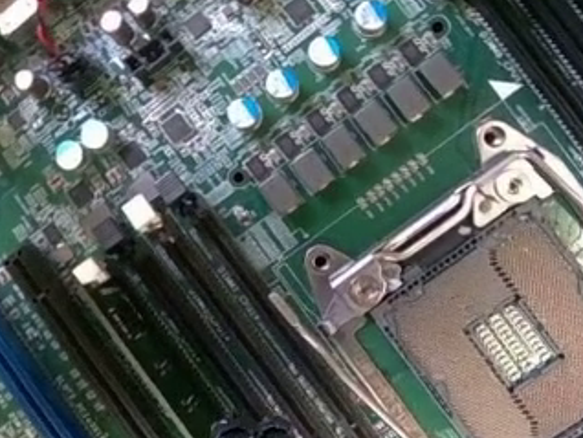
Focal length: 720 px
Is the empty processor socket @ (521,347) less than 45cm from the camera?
yep
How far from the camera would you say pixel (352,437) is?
That's 19.6cm.
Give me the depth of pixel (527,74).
It's about 20.0cm away.
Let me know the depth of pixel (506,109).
That's 20.0cm.
